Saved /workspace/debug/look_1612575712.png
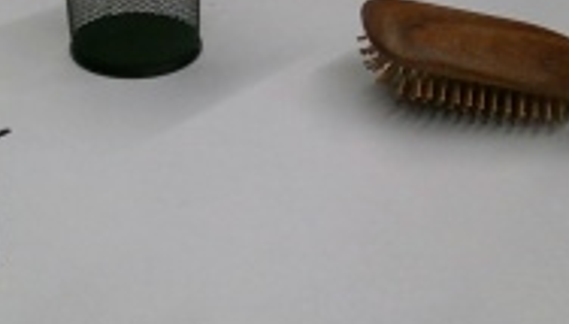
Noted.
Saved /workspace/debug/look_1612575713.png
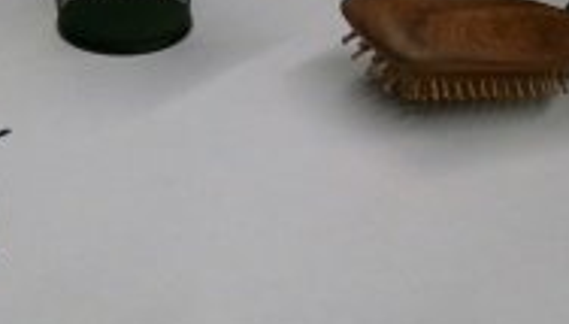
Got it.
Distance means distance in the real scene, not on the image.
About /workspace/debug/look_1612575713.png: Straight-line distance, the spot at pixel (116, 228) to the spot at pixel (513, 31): twenty-three centimetres.
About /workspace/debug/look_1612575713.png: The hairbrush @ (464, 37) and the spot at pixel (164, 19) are seventeen centimetres apart.
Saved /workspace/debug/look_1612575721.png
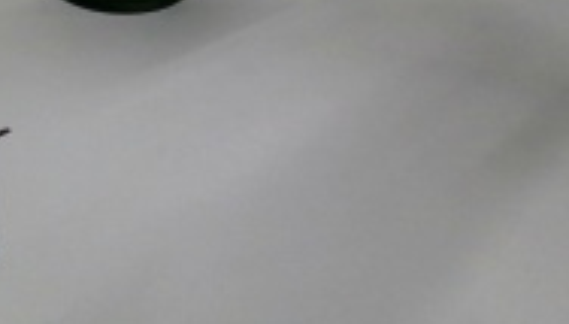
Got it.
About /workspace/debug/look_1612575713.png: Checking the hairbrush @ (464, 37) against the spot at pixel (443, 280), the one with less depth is the spot at pixel (443, 280).
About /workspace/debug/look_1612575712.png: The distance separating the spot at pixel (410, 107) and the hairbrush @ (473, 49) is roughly five centimetres.
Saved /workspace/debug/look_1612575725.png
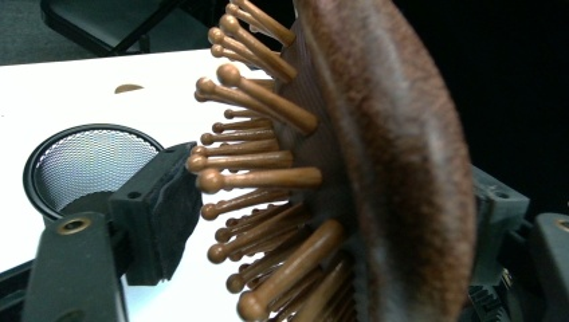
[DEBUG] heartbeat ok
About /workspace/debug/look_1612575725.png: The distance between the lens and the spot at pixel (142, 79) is forty-four centimetres.
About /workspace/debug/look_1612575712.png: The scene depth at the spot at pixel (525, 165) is thirty-five centimetres.
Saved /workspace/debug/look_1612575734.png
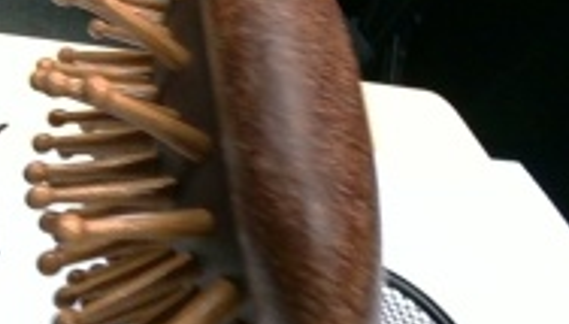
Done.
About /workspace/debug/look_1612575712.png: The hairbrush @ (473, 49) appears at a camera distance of thirty-seven centimetres.
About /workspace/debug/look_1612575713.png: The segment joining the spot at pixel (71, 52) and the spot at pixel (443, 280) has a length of twenty-five centimetres.
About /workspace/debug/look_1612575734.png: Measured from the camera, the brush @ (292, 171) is six centimetres away.
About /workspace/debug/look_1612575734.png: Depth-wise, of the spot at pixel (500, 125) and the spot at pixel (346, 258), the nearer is the spot at pixel (346, 258).
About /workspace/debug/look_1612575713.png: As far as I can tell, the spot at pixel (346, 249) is twenty-seven centimetres from the camera.
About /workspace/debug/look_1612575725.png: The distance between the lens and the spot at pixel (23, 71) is thirty-six centimetres.
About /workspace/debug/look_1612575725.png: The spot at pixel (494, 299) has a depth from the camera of sixteen centimetres.
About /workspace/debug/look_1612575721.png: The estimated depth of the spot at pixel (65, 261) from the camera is twenty-three centimetres.
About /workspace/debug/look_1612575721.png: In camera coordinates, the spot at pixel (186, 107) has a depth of thirty-one centimetres.
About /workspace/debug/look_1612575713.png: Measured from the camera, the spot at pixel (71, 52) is thirty-eight centimetres away.
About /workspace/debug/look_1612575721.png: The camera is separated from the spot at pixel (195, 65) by thirty-four centimetres.
